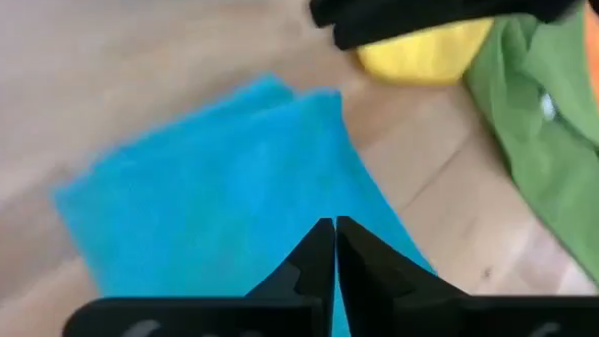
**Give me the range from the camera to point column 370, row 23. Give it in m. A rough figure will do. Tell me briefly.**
Roughly 0.09 m from the viewpoint.

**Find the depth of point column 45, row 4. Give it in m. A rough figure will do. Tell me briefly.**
0.17 m or so.

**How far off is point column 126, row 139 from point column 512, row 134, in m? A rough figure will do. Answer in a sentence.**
My estimate is 0.27 m.

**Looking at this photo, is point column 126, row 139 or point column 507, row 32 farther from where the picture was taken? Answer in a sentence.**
Point column 507, row 32 is more distant.

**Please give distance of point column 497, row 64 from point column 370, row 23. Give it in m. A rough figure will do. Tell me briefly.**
Close to 0.23 m.

